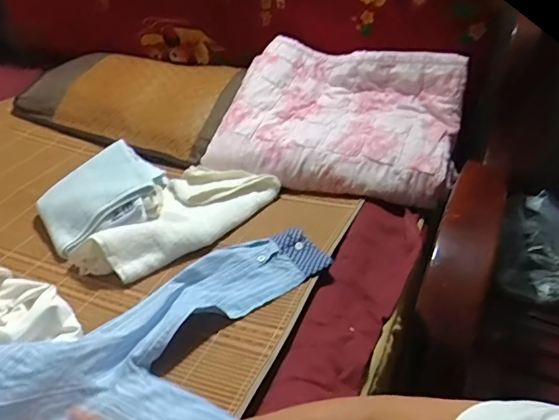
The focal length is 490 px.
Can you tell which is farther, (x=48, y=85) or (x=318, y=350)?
(x=48, y=85)

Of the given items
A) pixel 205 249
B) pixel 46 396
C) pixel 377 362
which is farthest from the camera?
pixel 205 249

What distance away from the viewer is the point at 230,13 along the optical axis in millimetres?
1132

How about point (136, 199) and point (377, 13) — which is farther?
point (377, 13)

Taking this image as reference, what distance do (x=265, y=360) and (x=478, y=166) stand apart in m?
0.473

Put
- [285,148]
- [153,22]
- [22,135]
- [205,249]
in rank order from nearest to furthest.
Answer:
[205,249] < [285,148] < [22,135] < [153,22]

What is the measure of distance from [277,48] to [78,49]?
0.668m

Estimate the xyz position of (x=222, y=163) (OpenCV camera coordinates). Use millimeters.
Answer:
(-108, -88, 936)

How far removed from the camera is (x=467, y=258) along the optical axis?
66.7 centimetres

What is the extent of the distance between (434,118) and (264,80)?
34.6 centimetres

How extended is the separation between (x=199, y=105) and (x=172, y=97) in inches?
3.82

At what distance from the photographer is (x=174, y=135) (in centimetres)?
100.4

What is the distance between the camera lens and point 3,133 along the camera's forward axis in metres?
1.120

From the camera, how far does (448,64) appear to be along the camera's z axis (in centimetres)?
94.5

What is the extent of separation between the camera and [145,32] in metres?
1.282

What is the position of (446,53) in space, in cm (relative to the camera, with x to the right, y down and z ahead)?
(31.0, -28.9, 91.7)

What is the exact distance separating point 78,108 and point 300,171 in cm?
59.1

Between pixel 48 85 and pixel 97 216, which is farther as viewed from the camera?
pixel 48 85

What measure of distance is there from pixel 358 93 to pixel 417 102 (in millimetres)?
120

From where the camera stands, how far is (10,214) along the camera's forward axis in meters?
0.899

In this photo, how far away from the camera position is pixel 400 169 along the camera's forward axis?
845 mm

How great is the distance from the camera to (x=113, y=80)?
1.188m

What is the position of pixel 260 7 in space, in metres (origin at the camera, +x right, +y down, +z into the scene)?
(-0.043, -0.450, 1.098)
